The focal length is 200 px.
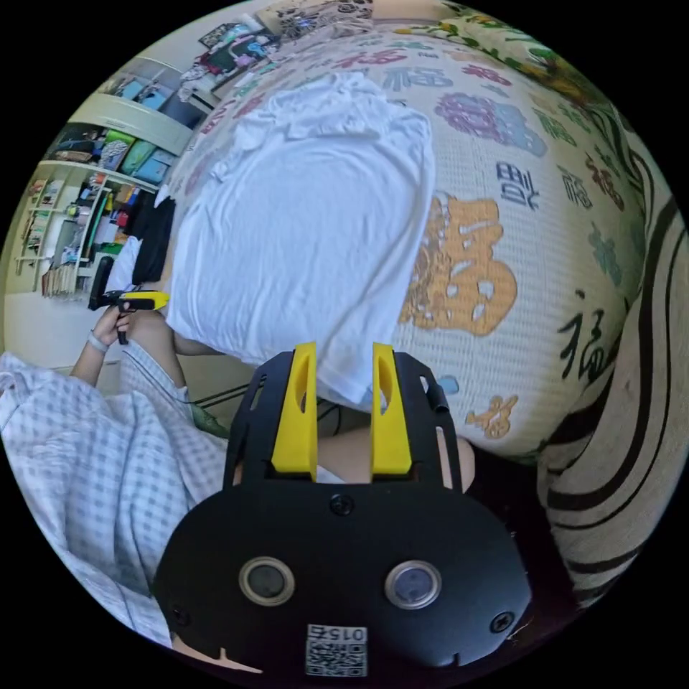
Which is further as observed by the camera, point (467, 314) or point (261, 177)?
point (261, 177)

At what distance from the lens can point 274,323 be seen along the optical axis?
237 mm

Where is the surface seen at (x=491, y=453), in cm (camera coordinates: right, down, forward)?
(17.9, 12.8, 19.3)

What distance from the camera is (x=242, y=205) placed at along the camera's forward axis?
256 mm

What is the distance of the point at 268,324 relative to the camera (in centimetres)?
24.1

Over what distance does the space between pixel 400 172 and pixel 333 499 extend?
28.2 centimetres

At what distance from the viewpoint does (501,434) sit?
0.539ft

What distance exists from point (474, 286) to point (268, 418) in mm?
195

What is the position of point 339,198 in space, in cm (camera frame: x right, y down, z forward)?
(-1.0, -18.0, 19.9)

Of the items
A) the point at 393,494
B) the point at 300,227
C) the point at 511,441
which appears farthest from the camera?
the point at 300,227

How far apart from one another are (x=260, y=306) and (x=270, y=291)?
2.5 centimetres

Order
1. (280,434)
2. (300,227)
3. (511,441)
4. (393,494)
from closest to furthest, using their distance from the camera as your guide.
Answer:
(393,494)
(280,434)
(511,441)
(300,227)

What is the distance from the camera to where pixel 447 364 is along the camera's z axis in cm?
17.4

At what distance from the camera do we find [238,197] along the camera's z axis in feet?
0.850

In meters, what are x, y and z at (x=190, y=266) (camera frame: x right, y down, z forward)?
(-0.318, -0.171, 0.314)

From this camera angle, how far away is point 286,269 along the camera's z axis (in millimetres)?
227

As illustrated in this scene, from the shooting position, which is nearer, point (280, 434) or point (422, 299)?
point (280, 434)

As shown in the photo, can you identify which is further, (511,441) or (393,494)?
(511,441)

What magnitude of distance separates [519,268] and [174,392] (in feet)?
1.947

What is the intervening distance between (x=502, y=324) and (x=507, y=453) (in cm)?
15.2

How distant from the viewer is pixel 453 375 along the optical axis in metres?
0.173

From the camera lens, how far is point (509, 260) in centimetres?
14.7

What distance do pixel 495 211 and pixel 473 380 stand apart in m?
0.179
